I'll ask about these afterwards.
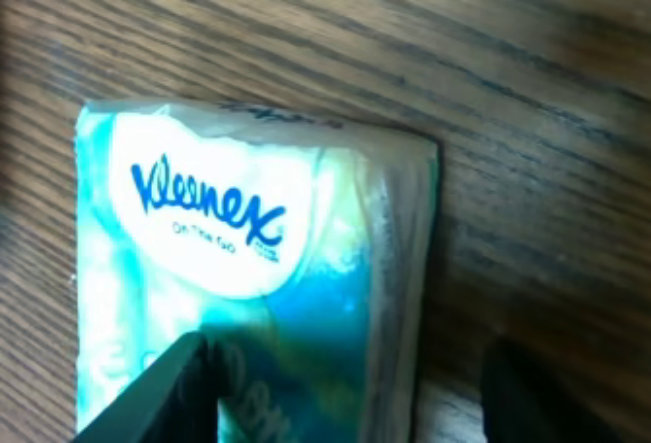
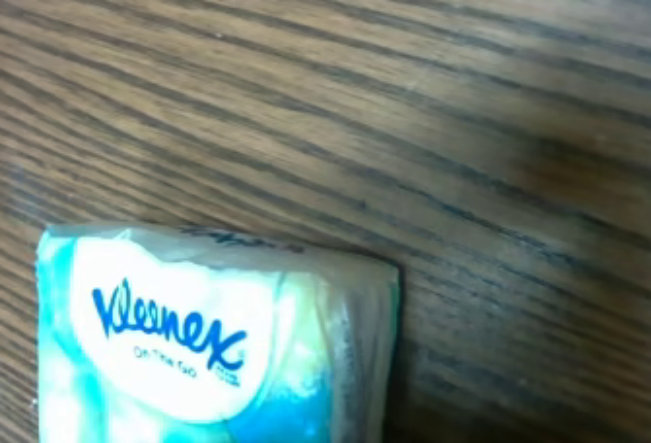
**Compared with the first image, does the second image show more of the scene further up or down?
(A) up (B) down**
A

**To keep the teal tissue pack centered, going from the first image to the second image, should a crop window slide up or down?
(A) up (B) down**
B

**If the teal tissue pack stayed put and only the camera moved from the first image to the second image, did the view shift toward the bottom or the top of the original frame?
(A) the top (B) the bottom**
A

